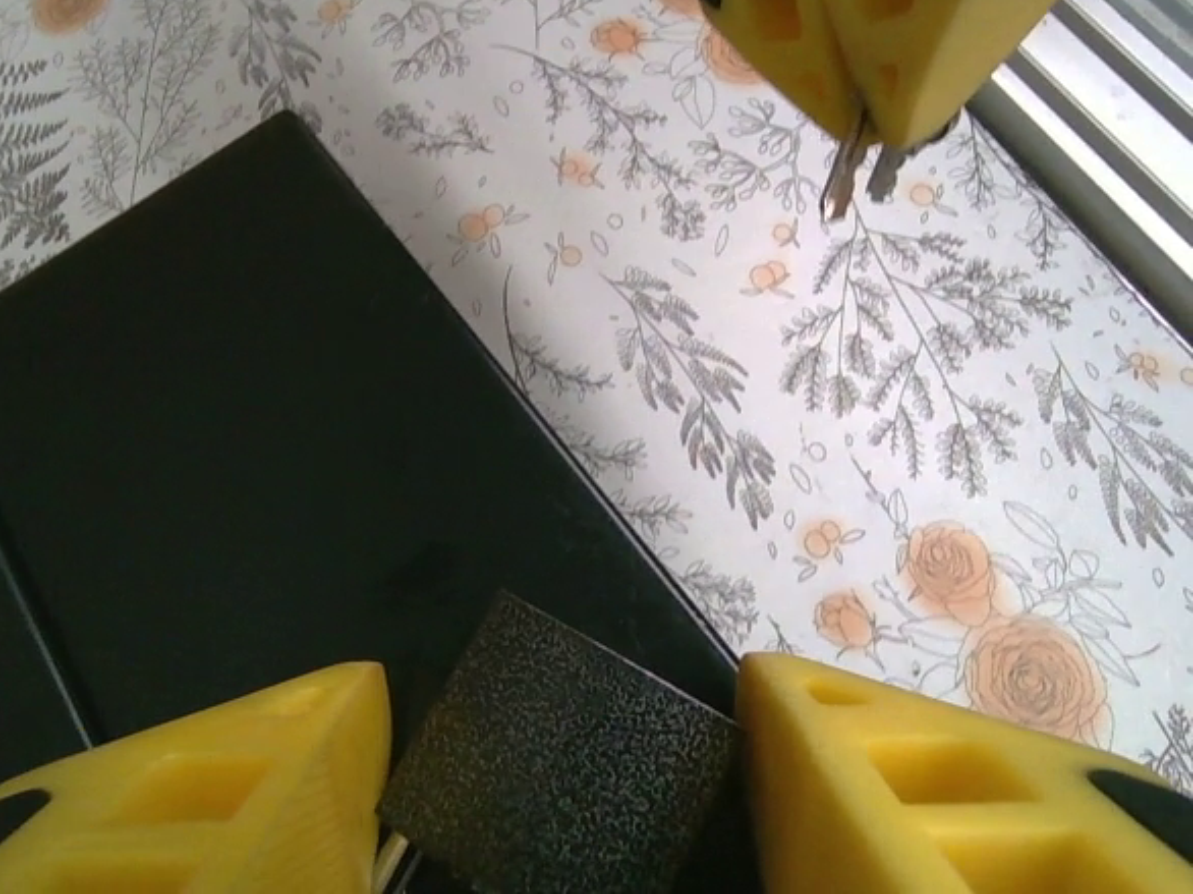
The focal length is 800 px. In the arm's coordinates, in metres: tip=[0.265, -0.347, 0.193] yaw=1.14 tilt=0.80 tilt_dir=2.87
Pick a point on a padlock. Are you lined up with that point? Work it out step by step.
Padlock: pixel (558, 793)
Spot straight below the gripper: (563, 696)
Offset right in the image: about 0.000 m
Offset up in the image: about -0.010 m
Image right, in the arm's axes = (cos(yaw), sin(yaw)) = (cos(1.14), sin(1.14)) = (0.418, 0.909)
Image up, in the arm's axes = (-sin(yaw), cos(yaw)) = (-0.909, 0.418)
Move = offset right * image right + offset up * image up = 0.000 * (0.418, 0.909) + (-0.010) * (-0.909, 0.418) = (0.009, -0.004) m
New position = tip + move = (0.265, -0.347) + (0.009, -0.004) = (0.274, -0.351) m
Length of the move = sqrt(0.009^2 + (-0.004)^2) = 0.010 m
Lined up (within 0.02 m)? 0.010 < 0.02, so yes
